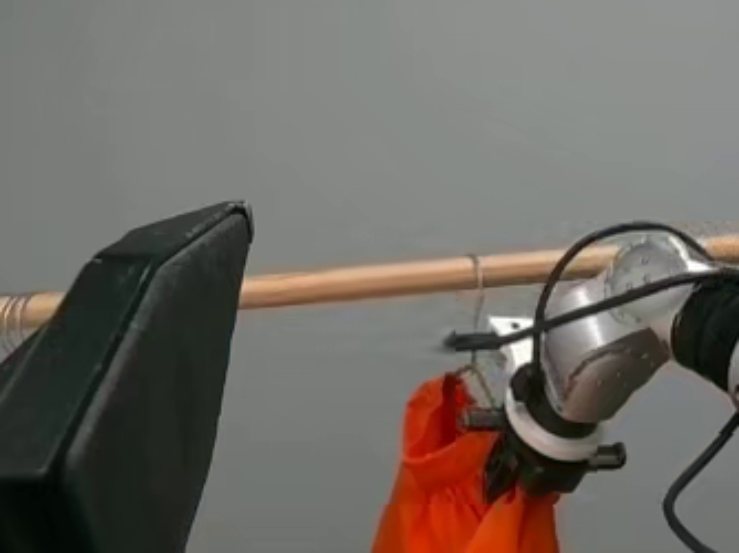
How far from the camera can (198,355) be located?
0.293ft

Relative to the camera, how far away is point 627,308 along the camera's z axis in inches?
19.32

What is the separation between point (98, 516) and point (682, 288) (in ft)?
1.44

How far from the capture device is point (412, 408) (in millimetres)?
668

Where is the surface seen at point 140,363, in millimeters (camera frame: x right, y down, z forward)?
(-19, 7, 74)

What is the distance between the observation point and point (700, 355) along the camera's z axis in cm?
43.9

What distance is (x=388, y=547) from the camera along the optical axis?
0.65 meters

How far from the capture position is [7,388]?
0.07 meters

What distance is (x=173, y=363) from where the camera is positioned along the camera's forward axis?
0.269ft

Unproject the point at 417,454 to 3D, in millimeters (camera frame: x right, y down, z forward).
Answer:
(35, 126, 641)

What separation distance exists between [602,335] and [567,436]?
81 mm

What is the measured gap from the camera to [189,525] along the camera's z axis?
8.7cm
